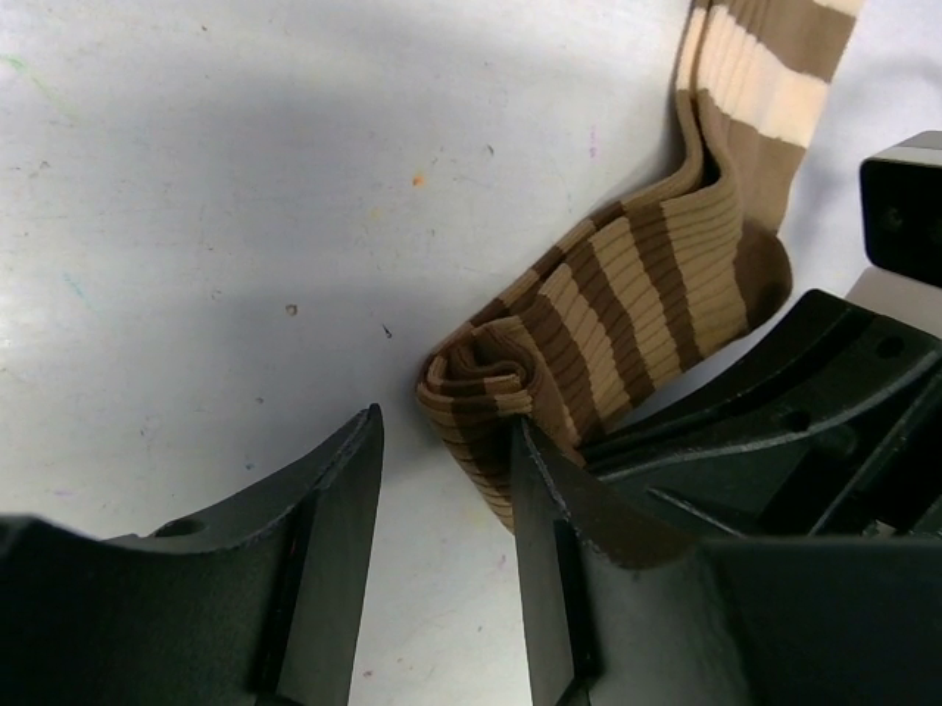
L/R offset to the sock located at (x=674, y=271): 0.073 meters right.
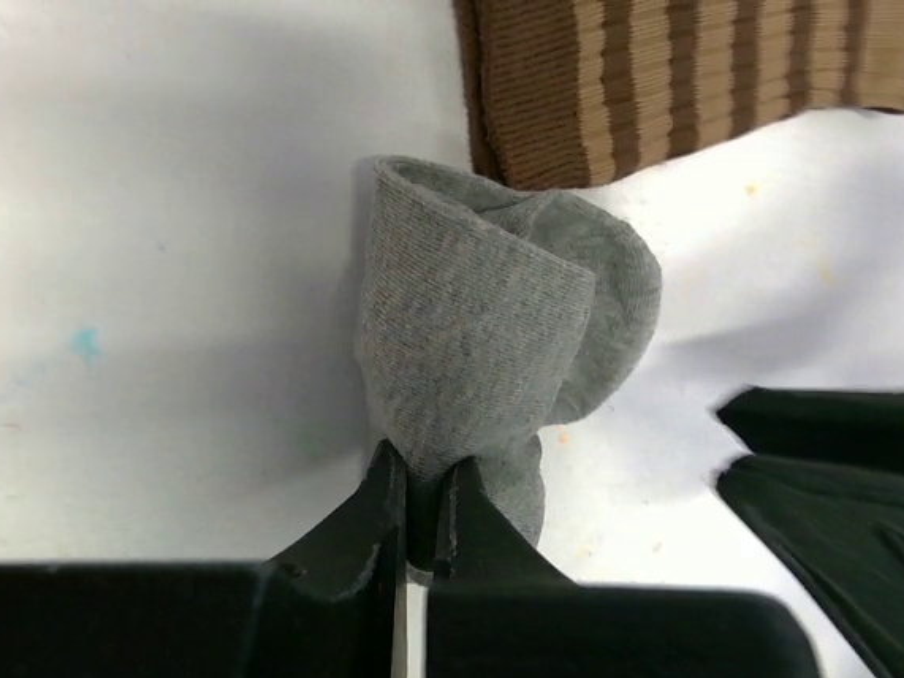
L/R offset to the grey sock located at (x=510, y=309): 0.016 meters right.
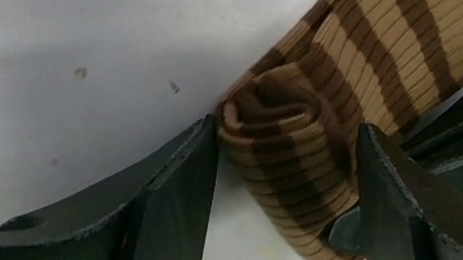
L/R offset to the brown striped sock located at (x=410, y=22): 0.042 meters right.
